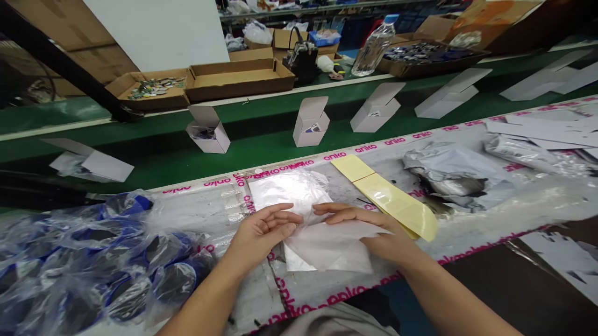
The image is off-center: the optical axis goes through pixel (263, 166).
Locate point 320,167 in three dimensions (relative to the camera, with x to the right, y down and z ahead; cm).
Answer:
(14.2, 0.3, 36.3)

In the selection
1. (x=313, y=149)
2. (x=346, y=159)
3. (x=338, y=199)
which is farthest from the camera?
(x=313, y=149)

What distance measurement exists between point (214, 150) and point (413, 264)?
0.45 metres

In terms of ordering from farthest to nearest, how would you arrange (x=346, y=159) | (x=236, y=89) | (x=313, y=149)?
1. (x=236, y=89)
2. (x=313, y=149)
3. (x=346, y=159)

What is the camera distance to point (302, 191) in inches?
12.58

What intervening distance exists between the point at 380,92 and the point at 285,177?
0.37 metres

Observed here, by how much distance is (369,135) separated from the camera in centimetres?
46.0

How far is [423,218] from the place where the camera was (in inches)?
10.97

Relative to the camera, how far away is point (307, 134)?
0.36 metres

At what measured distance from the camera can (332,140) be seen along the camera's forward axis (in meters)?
0.43

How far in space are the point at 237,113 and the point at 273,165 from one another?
0.32 m

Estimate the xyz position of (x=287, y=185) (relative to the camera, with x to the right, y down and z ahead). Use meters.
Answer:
(0.054, 0.058, 0.329)

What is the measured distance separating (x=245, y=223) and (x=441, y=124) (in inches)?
30.96

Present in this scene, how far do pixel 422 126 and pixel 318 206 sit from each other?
1.948 feet

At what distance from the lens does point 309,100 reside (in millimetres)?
330

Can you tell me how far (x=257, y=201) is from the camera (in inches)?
12.48

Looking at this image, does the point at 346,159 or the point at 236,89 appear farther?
the point at 236,89

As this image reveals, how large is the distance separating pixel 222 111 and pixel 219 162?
283 millimetres

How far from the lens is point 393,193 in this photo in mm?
312

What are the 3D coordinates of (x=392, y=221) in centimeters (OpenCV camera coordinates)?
(18.0, 10.2, 20.3)

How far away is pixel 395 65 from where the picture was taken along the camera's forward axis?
0.61 meters

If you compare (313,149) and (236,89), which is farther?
(236,89)
